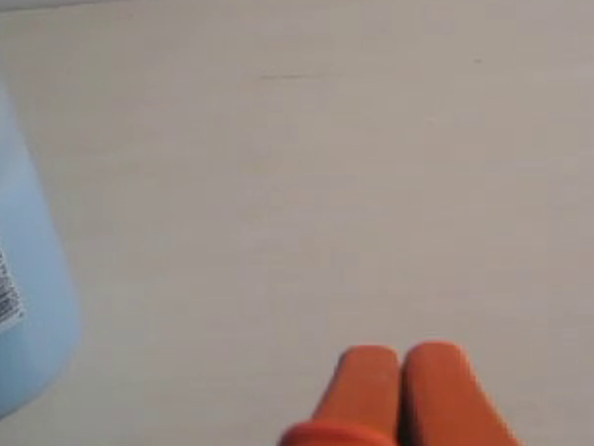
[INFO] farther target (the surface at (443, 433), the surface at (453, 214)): the surface at (453, 214)
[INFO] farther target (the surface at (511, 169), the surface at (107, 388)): the surface at (511, 169)
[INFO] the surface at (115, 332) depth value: 16.0 in
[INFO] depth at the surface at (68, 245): 18.1 in
